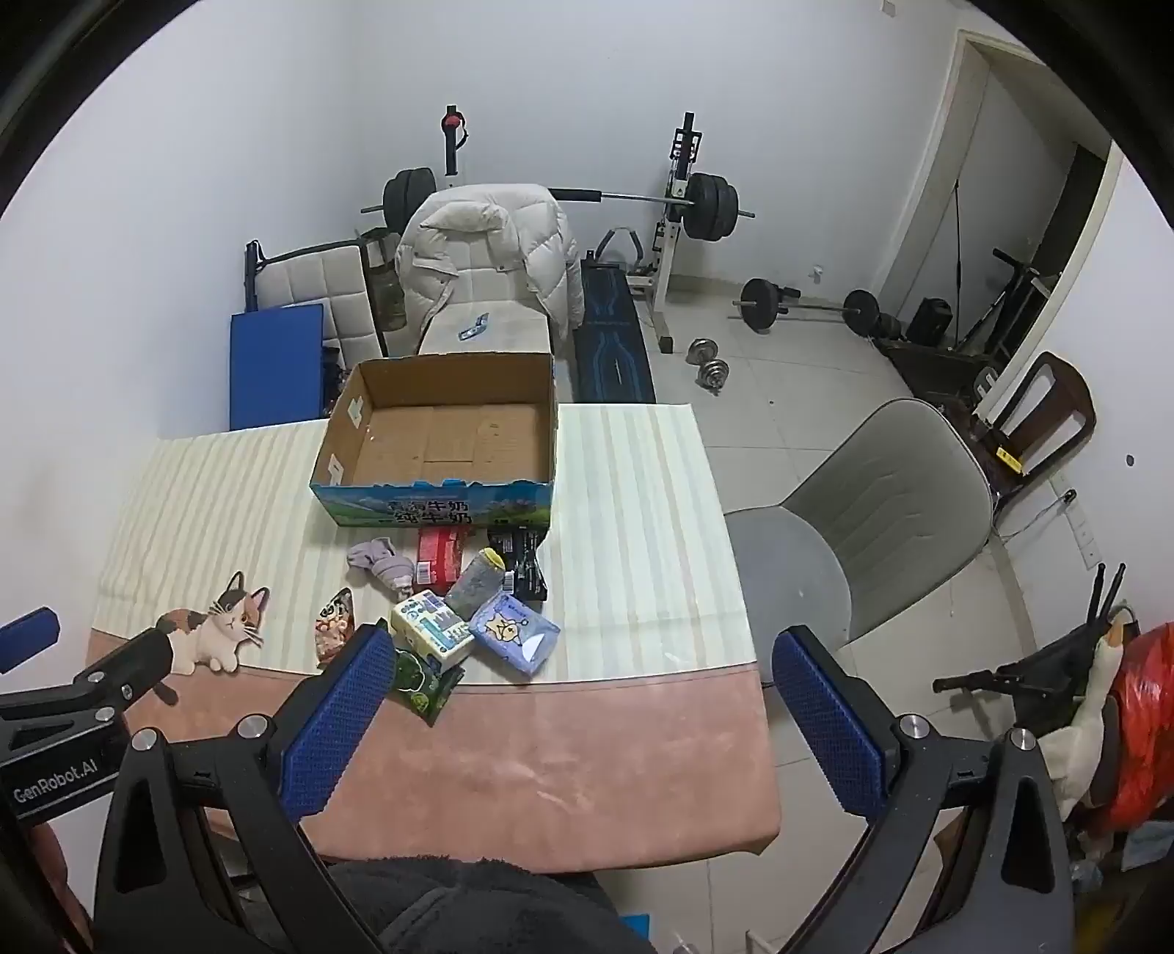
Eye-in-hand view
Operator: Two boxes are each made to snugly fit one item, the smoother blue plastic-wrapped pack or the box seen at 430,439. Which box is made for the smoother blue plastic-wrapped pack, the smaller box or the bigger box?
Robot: the smaller box
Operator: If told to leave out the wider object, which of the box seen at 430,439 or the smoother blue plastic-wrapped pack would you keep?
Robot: the smoother blue plastic-wrapped pack
